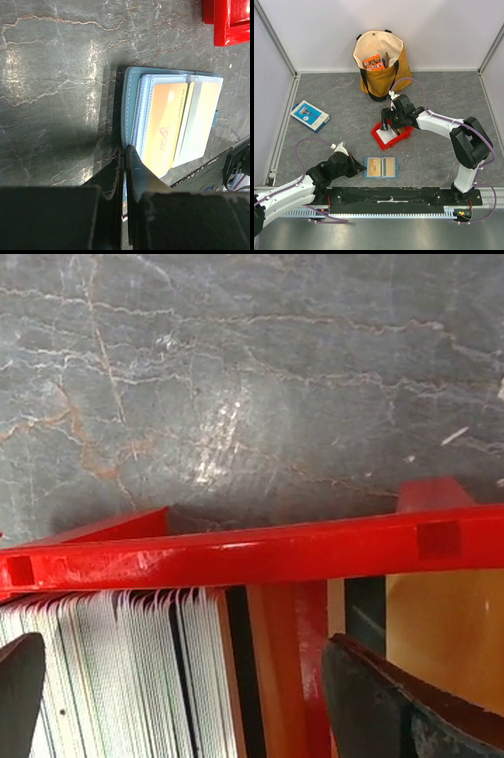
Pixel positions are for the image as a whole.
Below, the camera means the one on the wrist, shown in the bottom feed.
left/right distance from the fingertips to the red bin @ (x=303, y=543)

2.4 centimetres to the right, more or less.

